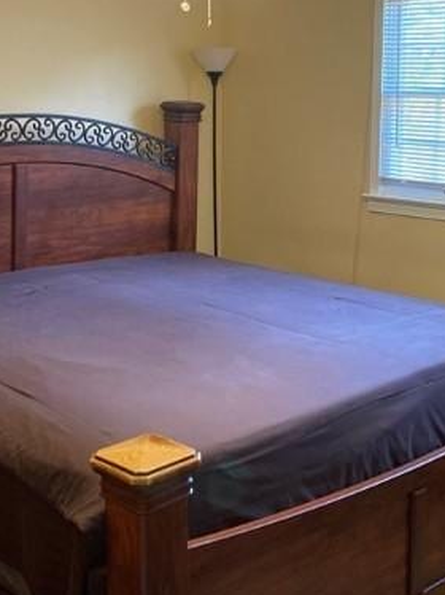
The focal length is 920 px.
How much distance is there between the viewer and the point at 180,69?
15.5ft

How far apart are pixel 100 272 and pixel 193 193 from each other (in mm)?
852

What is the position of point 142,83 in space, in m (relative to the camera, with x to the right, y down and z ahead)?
(-0.40, -1.07, 4.53)

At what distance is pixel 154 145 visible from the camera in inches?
175

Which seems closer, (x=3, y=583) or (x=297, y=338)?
(x=3, y=583)

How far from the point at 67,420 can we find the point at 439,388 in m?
1.07

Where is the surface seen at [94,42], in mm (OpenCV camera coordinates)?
(-615, -1226, 4321)

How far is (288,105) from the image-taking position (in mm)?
4570

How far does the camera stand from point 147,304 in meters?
3.40

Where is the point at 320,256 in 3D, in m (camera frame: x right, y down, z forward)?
(0.48, -0.20, 4.56)

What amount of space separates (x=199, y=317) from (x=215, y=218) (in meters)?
1.83

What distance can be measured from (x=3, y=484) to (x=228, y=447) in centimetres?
55

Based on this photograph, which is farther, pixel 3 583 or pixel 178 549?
pixel 3 583

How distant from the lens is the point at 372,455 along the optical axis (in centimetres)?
244

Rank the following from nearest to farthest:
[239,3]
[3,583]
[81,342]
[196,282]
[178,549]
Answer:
1. [178,549]
2. [3,583]
3. [81,342]
4. [196,282]
5. [239,3]

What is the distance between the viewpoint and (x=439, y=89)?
3951mm

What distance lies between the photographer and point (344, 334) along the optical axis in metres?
3.00

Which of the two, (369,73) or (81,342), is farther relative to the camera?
(369,73)

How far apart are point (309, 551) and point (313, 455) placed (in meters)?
0.22

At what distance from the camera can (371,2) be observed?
4.12 metres

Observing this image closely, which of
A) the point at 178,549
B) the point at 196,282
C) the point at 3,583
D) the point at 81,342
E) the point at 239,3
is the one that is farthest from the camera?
the point at 239,3

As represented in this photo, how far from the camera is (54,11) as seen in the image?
414cm

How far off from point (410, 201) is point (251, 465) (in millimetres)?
2233
